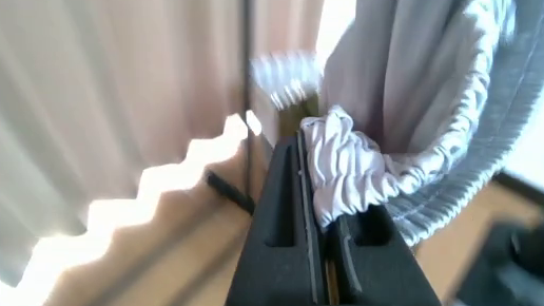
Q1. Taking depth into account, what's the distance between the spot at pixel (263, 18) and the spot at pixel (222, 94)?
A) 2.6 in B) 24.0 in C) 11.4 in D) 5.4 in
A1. C

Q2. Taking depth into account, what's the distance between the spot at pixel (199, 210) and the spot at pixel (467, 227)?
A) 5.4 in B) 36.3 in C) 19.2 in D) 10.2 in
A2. B

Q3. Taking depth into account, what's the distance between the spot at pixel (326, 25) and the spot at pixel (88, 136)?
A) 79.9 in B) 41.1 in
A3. B

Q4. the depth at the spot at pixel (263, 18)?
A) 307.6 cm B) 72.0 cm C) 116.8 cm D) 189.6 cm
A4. C

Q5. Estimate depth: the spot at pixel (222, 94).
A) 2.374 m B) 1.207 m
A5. B

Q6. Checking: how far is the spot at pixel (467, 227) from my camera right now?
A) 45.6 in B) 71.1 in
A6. A

